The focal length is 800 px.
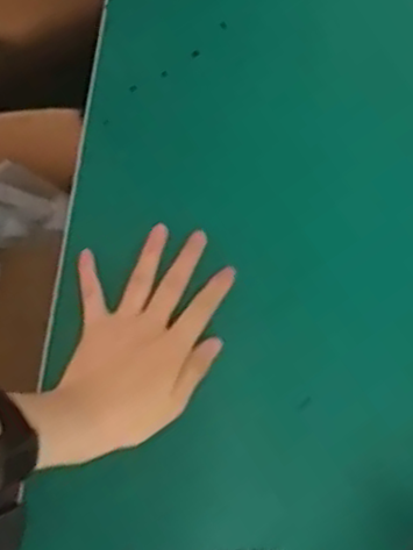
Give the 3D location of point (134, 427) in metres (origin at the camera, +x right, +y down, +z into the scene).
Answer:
(-0.045, 0.095, 0.531)

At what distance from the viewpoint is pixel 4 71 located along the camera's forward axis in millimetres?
1198

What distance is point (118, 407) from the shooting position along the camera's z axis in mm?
526

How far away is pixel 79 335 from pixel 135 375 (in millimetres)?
58

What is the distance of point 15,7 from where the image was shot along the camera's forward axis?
1.051 meters

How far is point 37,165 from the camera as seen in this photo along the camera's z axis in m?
1.213

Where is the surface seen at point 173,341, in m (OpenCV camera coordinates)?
(-0.021, 0.043, 0.549)

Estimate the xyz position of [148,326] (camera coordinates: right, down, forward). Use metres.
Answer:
(-0.039, 0.033, 0.551)

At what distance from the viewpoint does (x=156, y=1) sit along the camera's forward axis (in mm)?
645

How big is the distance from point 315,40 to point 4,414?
0.385 m

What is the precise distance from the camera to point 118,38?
636mm

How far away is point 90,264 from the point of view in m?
0.576

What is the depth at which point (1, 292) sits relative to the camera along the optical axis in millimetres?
1319

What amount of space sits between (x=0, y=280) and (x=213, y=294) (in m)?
0.825

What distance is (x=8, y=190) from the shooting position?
1.261 m
